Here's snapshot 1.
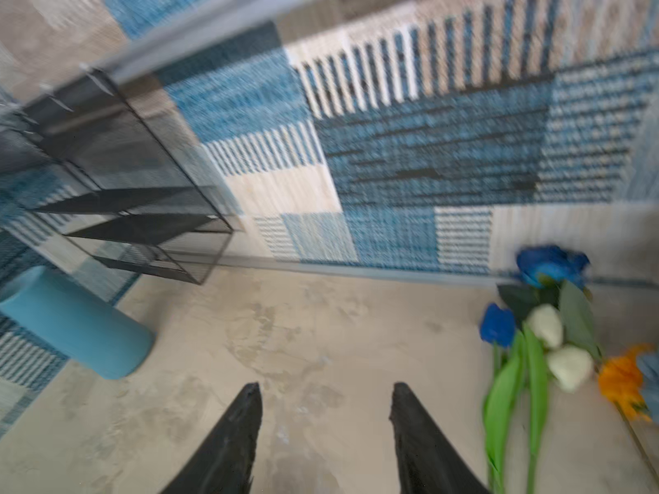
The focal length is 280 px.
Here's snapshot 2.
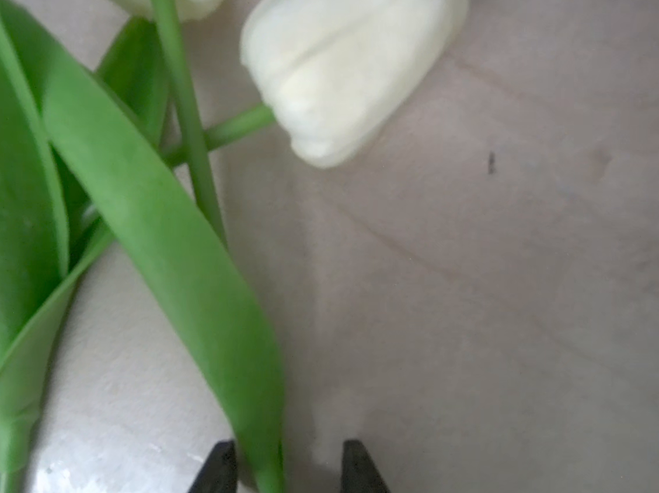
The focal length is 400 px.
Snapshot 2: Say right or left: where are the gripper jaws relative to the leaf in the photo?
right
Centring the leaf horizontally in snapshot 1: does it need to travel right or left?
left
